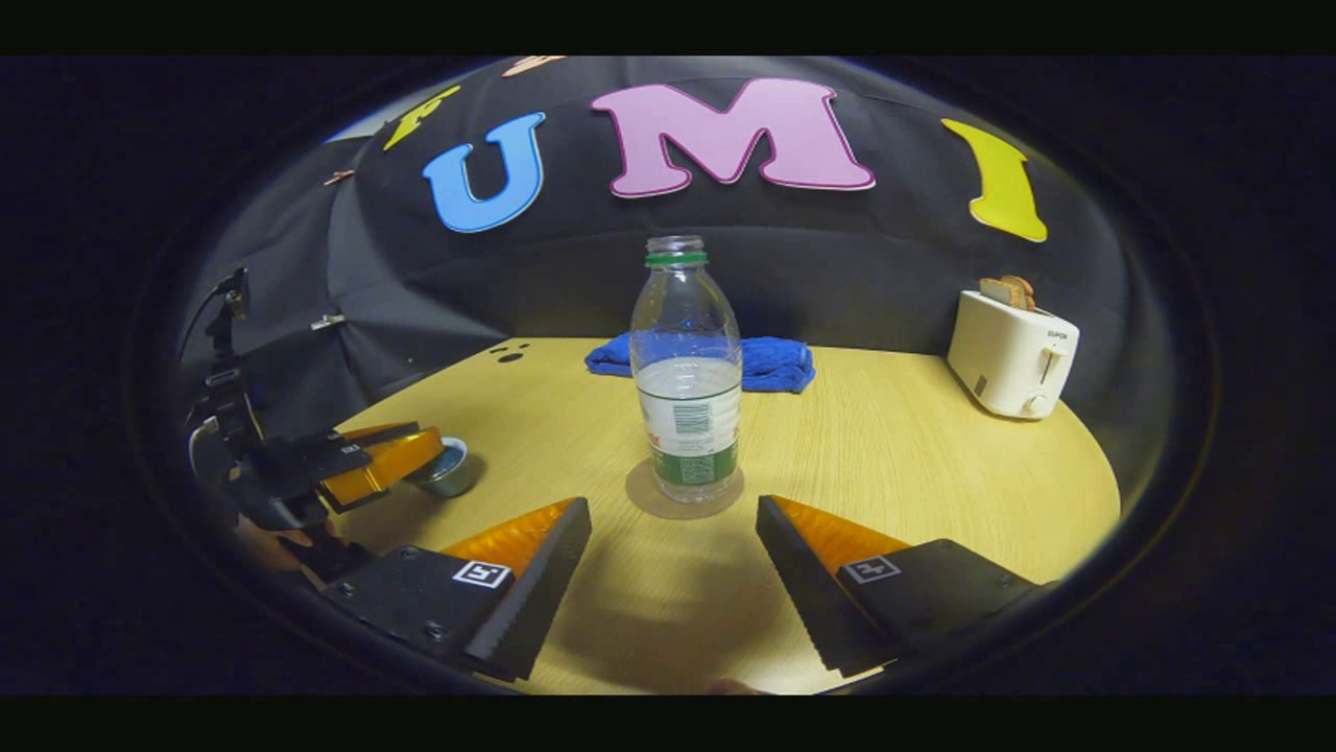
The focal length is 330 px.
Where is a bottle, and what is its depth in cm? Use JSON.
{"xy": [686, 386], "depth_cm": 18.9}
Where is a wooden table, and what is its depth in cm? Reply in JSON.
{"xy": [887, 449], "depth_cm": 28.2}
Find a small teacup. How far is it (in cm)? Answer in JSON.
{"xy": [451, 475], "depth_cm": 25.8}
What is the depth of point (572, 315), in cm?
66.4
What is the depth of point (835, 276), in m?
0.45
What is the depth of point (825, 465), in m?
0.28
